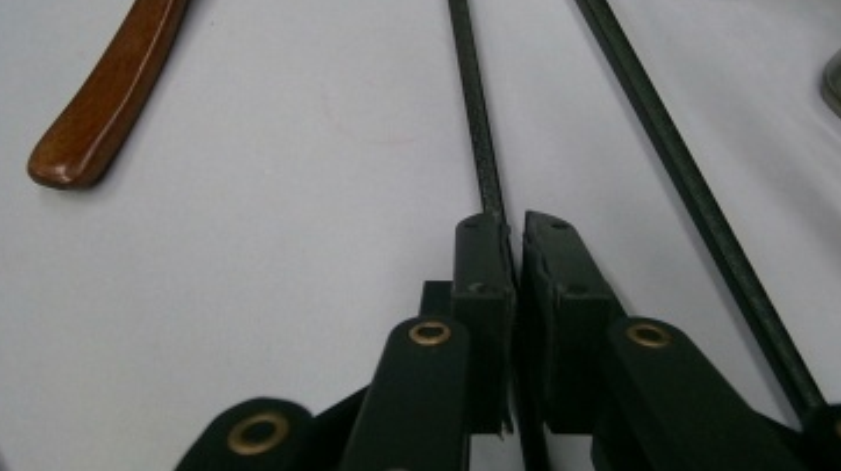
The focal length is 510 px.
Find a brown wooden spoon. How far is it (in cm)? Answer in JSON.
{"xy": [77, 147], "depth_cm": 12.4}
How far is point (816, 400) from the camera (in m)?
0.097
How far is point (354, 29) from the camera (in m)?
0.144
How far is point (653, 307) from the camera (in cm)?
10.7
